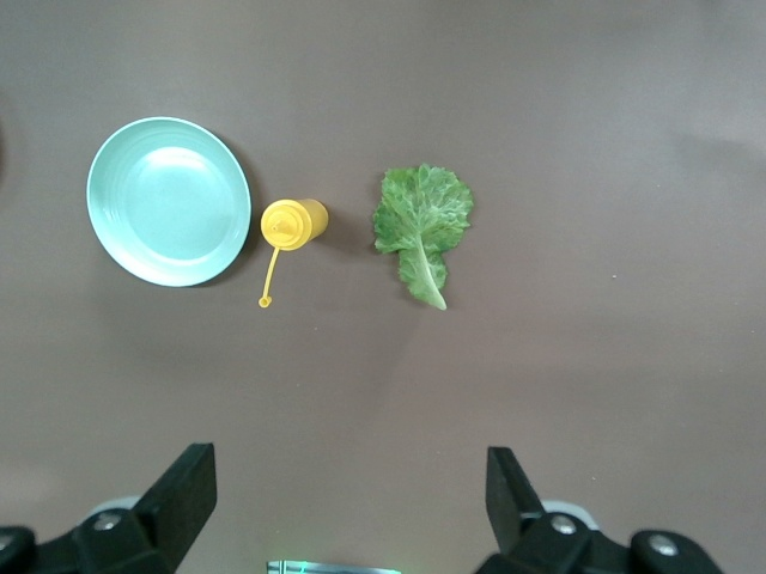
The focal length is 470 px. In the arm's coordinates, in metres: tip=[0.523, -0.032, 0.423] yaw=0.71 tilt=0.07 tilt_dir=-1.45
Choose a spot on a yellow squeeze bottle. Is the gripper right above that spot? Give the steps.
Yellow squeeze bottle: pixel (291, 221)
Going straight down, the gripper lands at: (387, 276)
Offset right in the picture ≈ -0.083 m
Offset up in the picture ≈ 0.074 m
Picture right, in the arm's axes = (cos(yaw), sin(yaw)) = (cos(0.71), sin(0.71)) = (0.758, 0.652)
Picture up, in the arm's axes = (-sin(yaw), cos(yaw)) = (-0.652, 0.758)
Move = offset right × picture right + offset up × picture up = -0.083 × (0.758, 0.652) + 0.074 × (-0.652, 0.758) = (-0.111, 0.002) m
Target = tip + move = (0.523, -0.032) + (-0.111, 0.002) = (0.412, -0.030) m
Length of the move = √((-0.111)² + 0.002²) = 0.111 m
Lined up (within 0.02 m)? 0.111 ≥ 0.02, so no
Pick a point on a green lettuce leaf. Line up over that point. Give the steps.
Green lettuce leaf: pixel (426, 203)
Going straight down, the gripper lands at: (387, 276)
Offset right in the picture ≈ 0.047 m
Offset up in the picture ≈ 0.090 m
Picture right, in the arm's axes = (cos(yaw), sin(yaw)) = (cos(0.71), sin(0.71)) = (0.758, 0.652)
Picture up, in the arm's axes = (-sin(yaw), cos(yaw)) = (-0.652, 0.758)
Move = offset right × picture right + offset up × picture up = 0.047 × (0.758, 0.652) + 0.090 × (-0.652, 0.758) = (-0.023, 0.099) m
Target = tip + move = (0.523, -0.032) + (-0.023, 0.099) = (0.500, 0.067) m
Length of the move = √((-0.023)² + 0.099²) = 0.102 m
Lined up already (within 0.02 m)? 0.102 ≥ 0.02, so no
